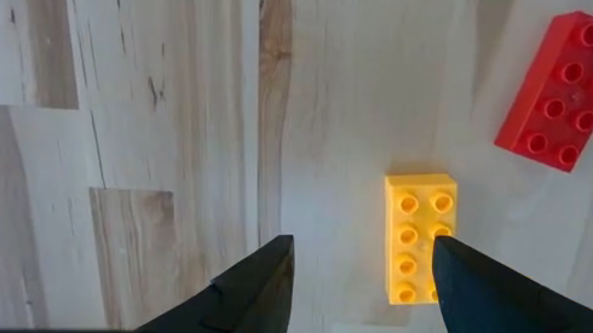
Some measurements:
The along-axis distance from the fingertips to the red block at column 566, row 87 works out to 3.0in.
The along-axis distance from the fingertips to the yellow block at column 419, row 234 works out to 2.8in.
From the hand's current position, the red block at column 566, row 87 is to the right.
The TCP must translate sideways to align with the yellow block at column 419, row 234, by 1.2in to the right.
